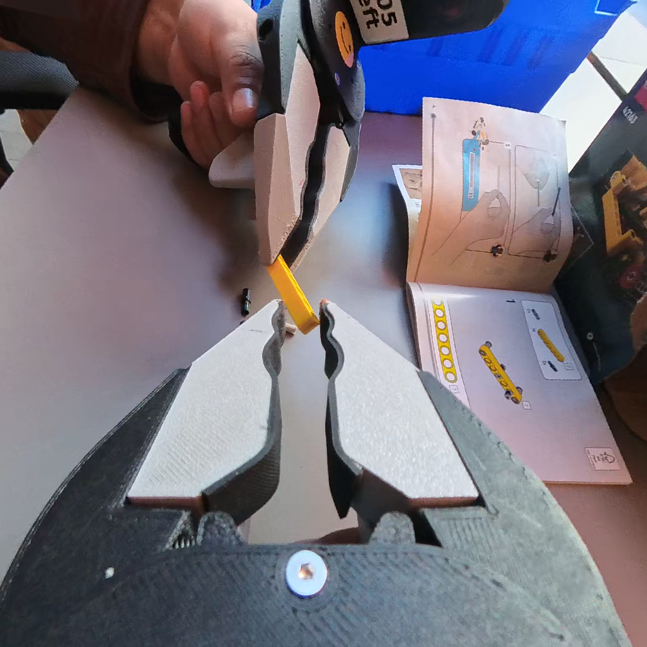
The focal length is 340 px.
### Let me know the depth of the open instruction booklet at [515, 370].
(A) 13.2 centimeters
(B) 20.6 centimeters
B

### Which of the blue bin at [471, 51] or point [173, 215] is the shorter distance from the camera?
(A) the blue bin at [471, 51]
(B) point [173, 215]
B

### Could you figure out which of point [18, 530] and point [386, 35] is farther away?
(A) point [386, 35]
(B) point [18, 530]
A

### Please tell me the depth of point [324, 613] as seen from the camera.
(A) 7.1 centimeters
(B) 4.4 centimeters
B

### From where this photo was taken, how far away is point [105, 538]?
(A) 9.6 centimeters
(B) 3.0 centimeters
(C) 5.4 centimeters
C

### Depth of point [181, 263] from the viewer?
(A) 45.3 centimeters
(B) 97.6 centimeters
(C) 21.0 centimeters
C

### Estimate the camera's range to point [357, 465].
(A) 6.9 centimeters
(B) 14.9 centimeters
(C) 32.1 centimeters
A

